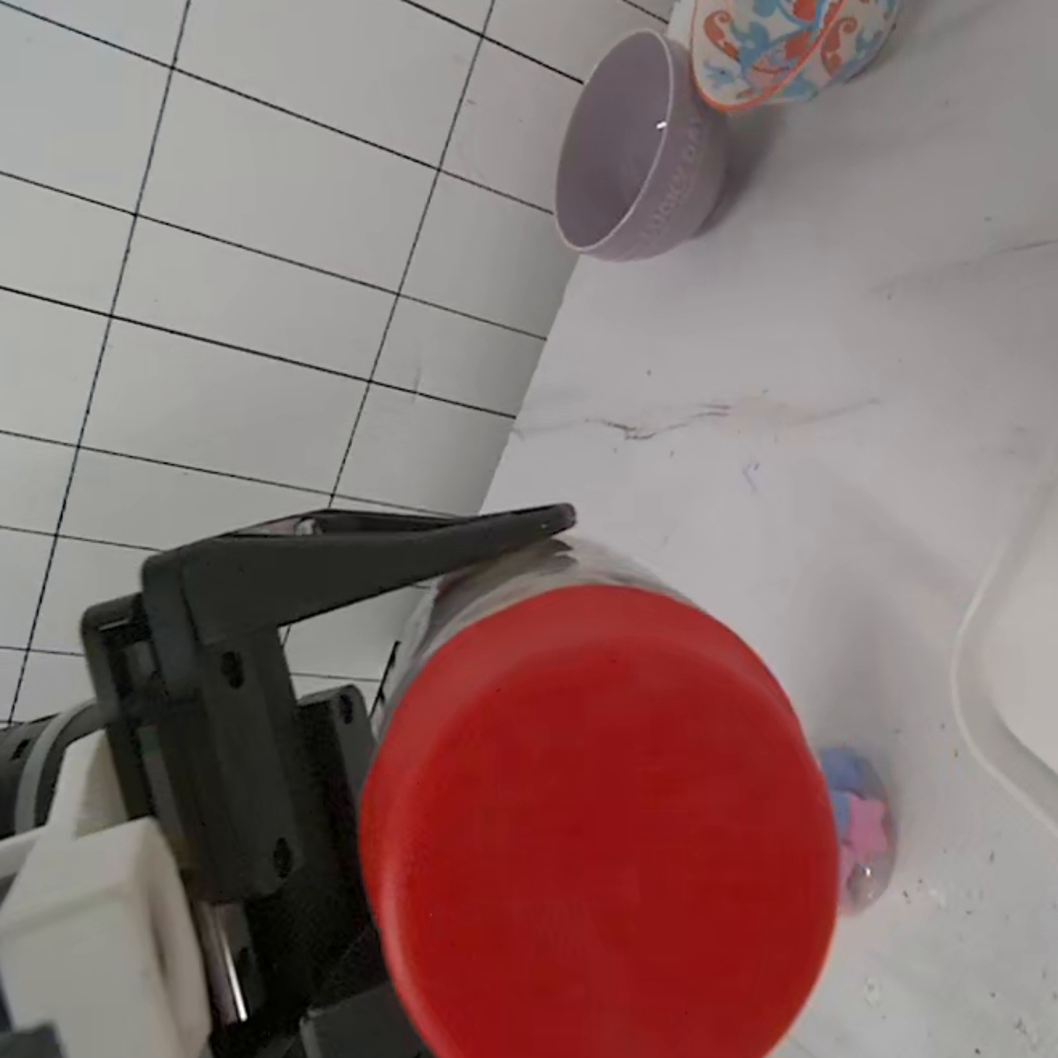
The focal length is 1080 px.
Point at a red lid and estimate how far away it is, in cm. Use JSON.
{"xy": [598, 843], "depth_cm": 14.3}
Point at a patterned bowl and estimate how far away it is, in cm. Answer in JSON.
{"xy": [769, 20], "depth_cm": 53.8}
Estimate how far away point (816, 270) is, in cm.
51.2
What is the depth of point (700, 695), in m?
0.145
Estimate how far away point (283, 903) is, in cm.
24.0
